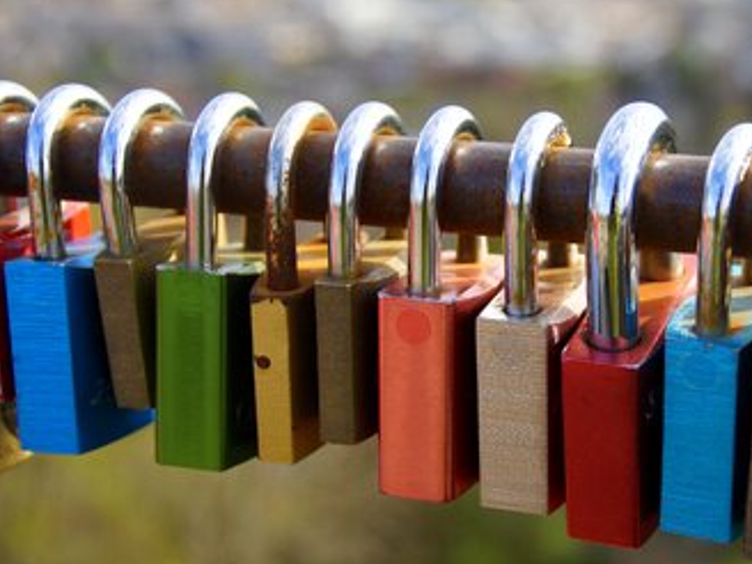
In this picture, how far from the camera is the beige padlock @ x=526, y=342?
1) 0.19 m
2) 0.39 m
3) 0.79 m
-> 2
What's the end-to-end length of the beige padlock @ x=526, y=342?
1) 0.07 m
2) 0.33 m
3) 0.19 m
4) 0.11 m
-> 1
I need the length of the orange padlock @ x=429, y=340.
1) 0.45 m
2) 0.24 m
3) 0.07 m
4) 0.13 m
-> 3
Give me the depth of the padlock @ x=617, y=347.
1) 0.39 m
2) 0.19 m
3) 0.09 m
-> 1
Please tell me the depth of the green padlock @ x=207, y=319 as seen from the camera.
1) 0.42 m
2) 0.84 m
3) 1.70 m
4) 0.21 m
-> 1
